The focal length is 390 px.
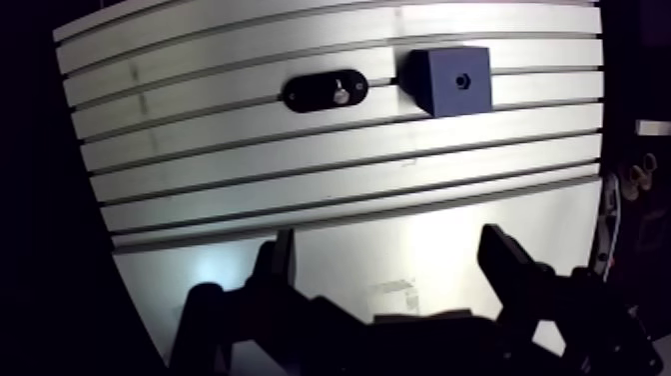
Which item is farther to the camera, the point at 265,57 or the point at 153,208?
the point at 153,208

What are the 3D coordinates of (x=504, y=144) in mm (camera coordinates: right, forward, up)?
(260, 497, 67)

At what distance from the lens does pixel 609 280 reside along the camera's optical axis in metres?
1.797

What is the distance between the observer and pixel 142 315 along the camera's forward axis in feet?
1.877

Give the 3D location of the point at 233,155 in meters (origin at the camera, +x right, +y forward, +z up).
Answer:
(-0.115, 0.492, 0.047)

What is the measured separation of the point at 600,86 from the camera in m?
0.458

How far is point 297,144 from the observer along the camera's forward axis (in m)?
0.488

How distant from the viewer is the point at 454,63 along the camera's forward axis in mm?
387

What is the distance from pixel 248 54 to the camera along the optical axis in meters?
0.443

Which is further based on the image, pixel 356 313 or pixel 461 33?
pixel 356 313

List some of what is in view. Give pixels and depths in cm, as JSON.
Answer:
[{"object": "black oval holder", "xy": [304, 93], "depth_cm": 45.0}, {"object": "slotted table", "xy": [299, 170], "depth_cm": 50.8}, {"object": "blue cube", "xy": [440, 94], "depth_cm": 39.9}]

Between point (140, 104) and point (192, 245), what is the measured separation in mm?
211

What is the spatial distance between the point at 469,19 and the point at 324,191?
0.986 feet

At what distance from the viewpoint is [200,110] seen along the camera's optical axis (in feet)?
1.554

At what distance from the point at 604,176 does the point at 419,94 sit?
374mm

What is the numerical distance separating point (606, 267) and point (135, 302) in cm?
81.8

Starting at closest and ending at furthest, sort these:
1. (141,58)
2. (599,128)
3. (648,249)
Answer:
(141,58)
(599,128)
(648,249)

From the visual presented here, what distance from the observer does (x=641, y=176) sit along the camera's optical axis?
1.425 meters
